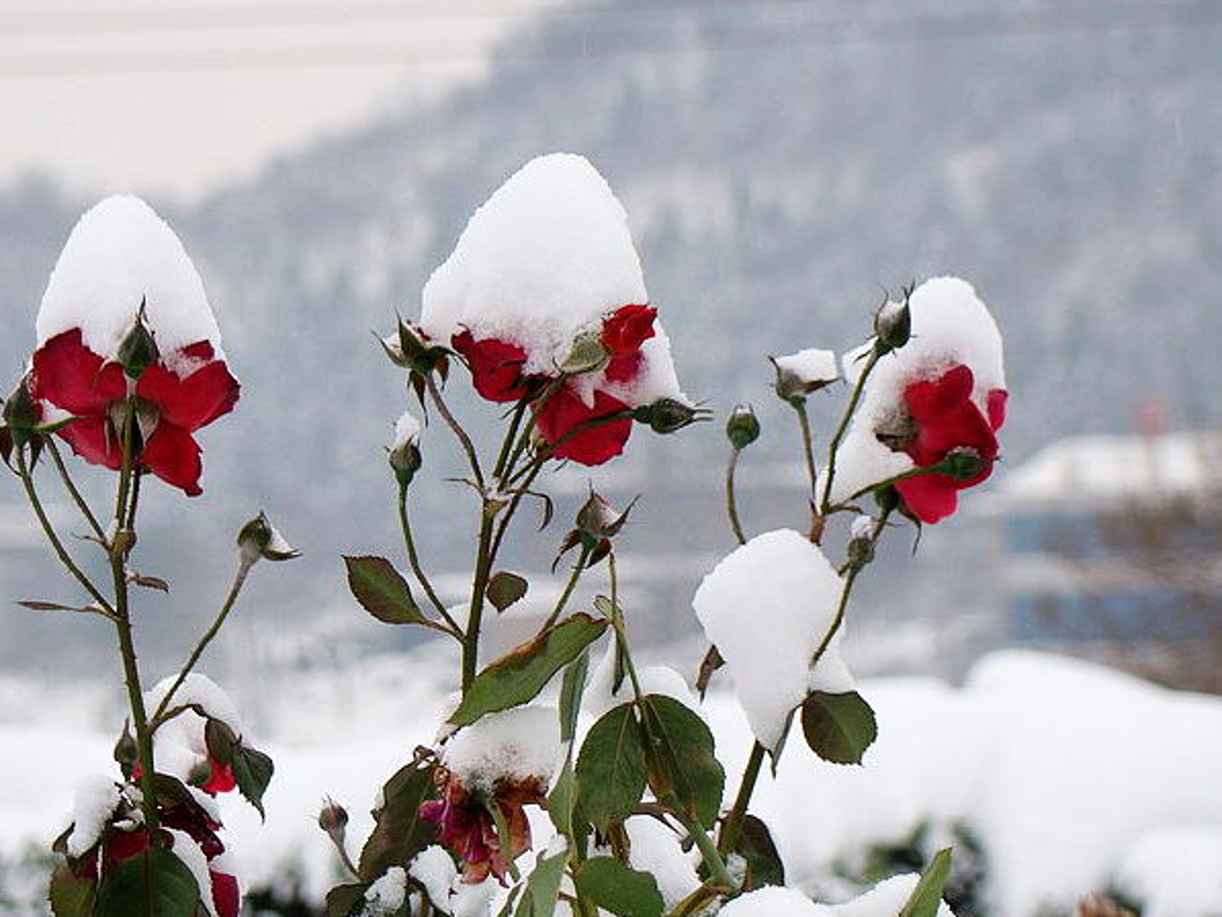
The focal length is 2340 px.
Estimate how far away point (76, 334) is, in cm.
94.4
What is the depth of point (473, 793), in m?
0.97
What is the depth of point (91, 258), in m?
0.95
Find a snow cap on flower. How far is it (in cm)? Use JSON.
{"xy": [553, 306], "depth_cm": 93.2}
